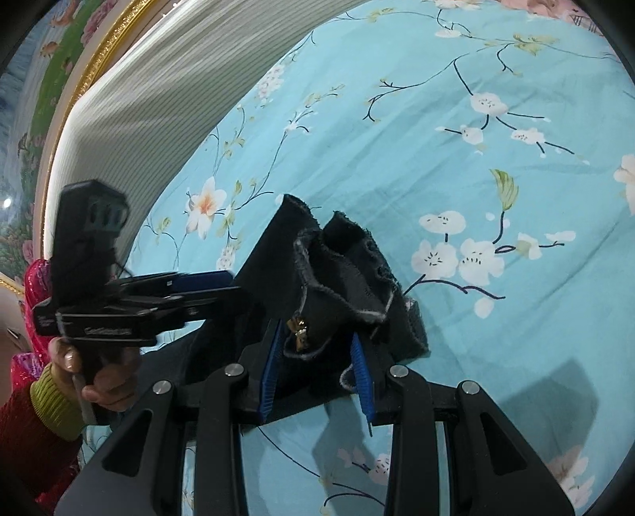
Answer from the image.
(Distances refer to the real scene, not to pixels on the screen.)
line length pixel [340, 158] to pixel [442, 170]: 9.1 cm
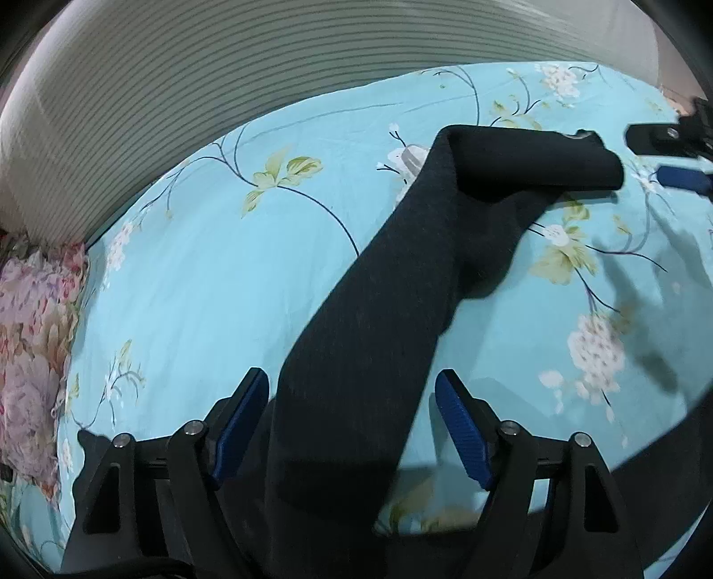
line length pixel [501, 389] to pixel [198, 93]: 39.9 cm
